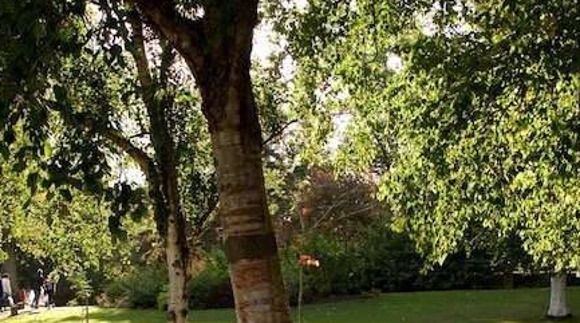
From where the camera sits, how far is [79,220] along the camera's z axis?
14476 millimetres

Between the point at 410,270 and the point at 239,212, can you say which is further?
the point at 410,270

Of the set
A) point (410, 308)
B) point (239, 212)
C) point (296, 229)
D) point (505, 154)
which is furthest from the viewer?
point (296, 229)

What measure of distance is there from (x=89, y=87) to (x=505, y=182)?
4923 mm

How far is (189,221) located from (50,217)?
90.9 inches

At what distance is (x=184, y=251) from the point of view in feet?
38.2

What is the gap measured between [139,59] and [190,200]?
2.42 m

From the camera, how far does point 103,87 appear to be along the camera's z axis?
1036cm

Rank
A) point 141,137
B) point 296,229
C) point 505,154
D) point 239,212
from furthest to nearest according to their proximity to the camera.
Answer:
point 296,229
point 141,137
point 505,154
point 239,212

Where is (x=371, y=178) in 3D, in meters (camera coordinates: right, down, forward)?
(3.30, 0.72, 36.72)

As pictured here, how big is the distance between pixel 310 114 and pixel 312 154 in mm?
578

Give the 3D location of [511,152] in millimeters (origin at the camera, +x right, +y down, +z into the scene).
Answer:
(2375, -96, 9791)

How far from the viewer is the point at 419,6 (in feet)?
32.6

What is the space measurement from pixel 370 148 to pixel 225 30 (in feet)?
14.5

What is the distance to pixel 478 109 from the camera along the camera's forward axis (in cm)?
891

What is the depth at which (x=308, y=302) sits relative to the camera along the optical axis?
34854mm

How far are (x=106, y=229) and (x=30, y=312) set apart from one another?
92.6ft

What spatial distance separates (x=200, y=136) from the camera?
40.1ft

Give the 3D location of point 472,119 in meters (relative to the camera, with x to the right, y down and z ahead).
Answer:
(1.76, -0.40, 8.83)

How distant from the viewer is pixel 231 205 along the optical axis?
27.4ft

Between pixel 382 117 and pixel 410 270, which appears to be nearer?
pixel 382 117

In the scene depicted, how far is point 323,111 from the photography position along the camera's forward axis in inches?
458

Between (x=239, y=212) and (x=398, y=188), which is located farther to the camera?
(x=398, y=188)
